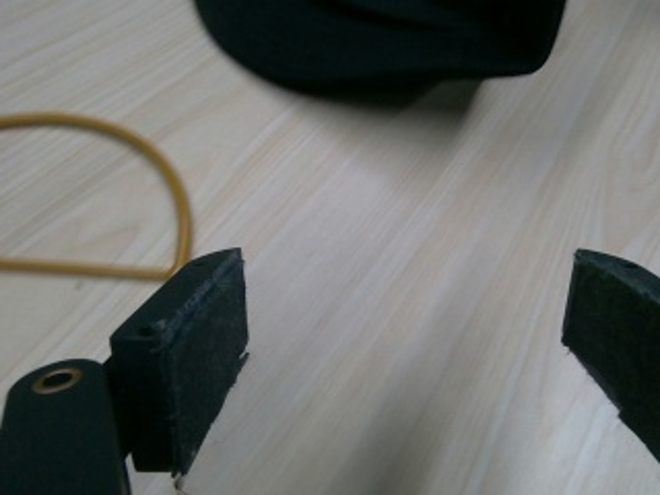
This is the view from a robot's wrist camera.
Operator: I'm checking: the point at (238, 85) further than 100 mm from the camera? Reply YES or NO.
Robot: YES.
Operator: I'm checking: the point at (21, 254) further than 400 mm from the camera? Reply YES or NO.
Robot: NO.
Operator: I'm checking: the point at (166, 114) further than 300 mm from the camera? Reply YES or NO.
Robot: NO.
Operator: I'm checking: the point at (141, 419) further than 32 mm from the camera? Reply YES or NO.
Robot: YES.
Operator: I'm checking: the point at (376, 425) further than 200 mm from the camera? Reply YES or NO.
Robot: NO.
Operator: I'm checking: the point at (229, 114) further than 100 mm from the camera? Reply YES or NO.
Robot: YES.
